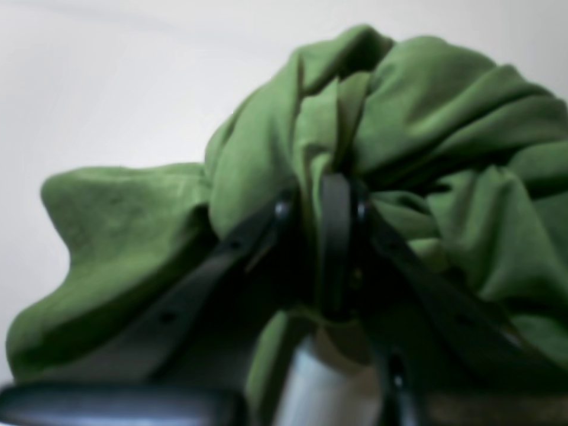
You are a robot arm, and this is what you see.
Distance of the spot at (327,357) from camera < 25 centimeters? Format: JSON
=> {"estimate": true}
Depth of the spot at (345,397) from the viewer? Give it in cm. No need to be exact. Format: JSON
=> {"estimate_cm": 14}
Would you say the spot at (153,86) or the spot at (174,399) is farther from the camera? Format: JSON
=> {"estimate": "spot at (153,86)"}
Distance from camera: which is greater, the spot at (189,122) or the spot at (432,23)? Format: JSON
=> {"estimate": "spot at (432,23)"}
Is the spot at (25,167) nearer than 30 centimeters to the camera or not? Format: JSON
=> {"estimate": true}
